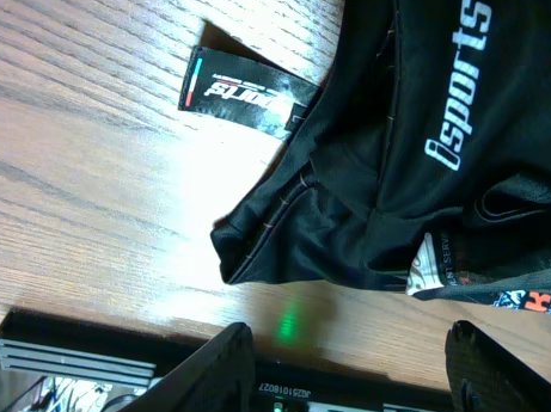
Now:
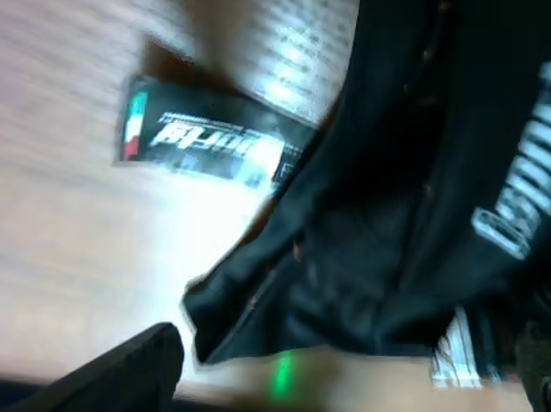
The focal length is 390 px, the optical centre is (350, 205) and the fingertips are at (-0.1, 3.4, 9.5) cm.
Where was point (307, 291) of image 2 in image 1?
[309, 222]
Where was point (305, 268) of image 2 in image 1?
[308, 197]
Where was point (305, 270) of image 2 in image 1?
[308, 199]
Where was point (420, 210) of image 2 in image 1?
[386, 138]
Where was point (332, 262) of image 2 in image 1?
[329, 189]
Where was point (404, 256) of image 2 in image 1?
[378, 176]
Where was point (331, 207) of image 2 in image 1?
[327, 143]
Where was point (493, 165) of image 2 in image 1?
[433, 102]
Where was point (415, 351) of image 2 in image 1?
[394, 284]
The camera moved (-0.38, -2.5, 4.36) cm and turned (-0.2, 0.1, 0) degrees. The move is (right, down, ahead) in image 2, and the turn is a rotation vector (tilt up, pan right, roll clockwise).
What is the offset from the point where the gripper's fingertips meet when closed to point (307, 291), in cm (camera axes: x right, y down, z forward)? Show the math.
Same point in image 1: (309, 222)
Lens distortion: small
Corrected for the turn = (309, 222) rotated by (0.2, -0.1, 0) degrees = (308, 221)
Shift in y = 221 - 291 = -70 px
Pixels from centre = 221 - 205 = 16 px
Depth = (focal length × move down - pixels from centre × move ahead) / shift = (390 × (-2.5) - 16 × 4.36) / (-70) = (-975 - 69.76) / (-70) = -1044.76 / (-70) = 14.9 cm
Right of the camera = (x - centre x) × depth / focal length = (307 - 350) × 14.9 / 390 = -1.6 cm
Down from the camera = (y - centre y) × depth / focal length = (291 - 205) × 14.9 / 390 = 3.3 cm
From the fingertips = (right, down, depth) - fingertips = (-1.6, 3.3, 14.9) - (-0.1, 3.4, 9.5) = (-1.5, -0.1, 5.4) cm
Between the fingers? no
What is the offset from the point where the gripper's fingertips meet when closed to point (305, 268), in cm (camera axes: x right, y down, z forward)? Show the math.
Same point in image 1: (308, 197)
Lens distortion: small
Corrected for the turn = (308, 197) rotated by (0.2, -0.1, 0) degrees = (307, 196)
Shift in y = 196 - 268 = -72 px
Pixels from centre = 196 - 205 = -9 px
Depth = (focal length × move down - pixels from centre × move ahead) / shift = (390 × (-2.5) - (-9) × 4.36) / (-72) = (-975 - (-39.24)) / (-72) = -935.76 / (-72) = 13.0 cm
Right of the camera = (x - centre x) × depth / focal length = (305 - 350) × 13.0 / 390 = -1.5 cm
Down from the camera = (y - centre y) × depth / focal length = (268 - 205) × 13.0 / 390 = 2.1 cm
From the fingertips = (right, down, depth) - fingertips = (-1.5, 2.1, 13.0) - (-0.1, 3.4, 9.5) = (-1.4, -1.3, 3.5) cm
Between the fingers? no
